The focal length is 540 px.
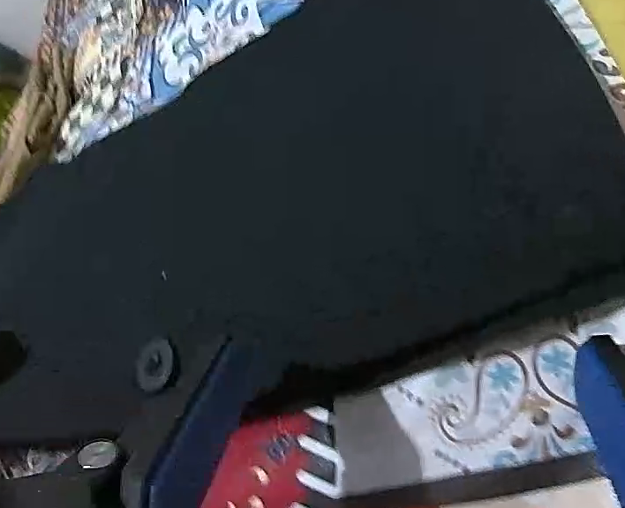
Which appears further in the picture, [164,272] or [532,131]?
[164,272]

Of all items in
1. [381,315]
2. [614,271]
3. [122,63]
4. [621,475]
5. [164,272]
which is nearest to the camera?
[621,475]

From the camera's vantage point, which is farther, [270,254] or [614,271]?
[270,254]

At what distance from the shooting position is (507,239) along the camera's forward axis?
0.12 meters

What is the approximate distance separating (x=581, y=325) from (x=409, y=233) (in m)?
0.05

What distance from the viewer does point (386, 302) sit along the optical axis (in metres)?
0.14

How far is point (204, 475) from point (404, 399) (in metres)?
0.06

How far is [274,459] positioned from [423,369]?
0.05 metres

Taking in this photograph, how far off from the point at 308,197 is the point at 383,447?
0.08m

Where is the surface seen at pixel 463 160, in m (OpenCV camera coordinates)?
(0.039, -0.024, 0.136)

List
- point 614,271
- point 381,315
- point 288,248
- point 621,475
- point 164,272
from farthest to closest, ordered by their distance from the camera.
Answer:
point 164,272, point 288,248, point 381,315, point 614,271, point 621,475

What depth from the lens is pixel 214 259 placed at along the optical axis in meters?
0.19

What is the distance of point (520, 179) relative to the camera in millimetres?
124

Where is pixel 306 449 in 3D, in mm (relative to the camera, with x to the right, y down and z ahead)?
(-3, 52, 140)

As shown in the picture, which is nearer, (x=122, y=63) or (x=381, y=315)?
(x=381, y=315)

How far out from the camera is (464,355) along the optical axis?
129mm

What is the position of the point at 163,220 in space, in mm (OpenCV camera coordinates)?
(-61, -13, 217)

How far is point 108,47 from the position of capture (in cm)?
44.7

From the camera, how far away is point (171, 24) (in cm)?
34.9

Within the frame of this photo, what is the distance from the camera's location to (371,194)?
0.15m

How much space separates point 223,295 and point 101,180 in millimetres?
136

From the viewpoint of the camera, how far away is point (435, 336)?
12.6 cm

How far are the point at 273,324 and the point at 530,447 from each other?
7.9 cm
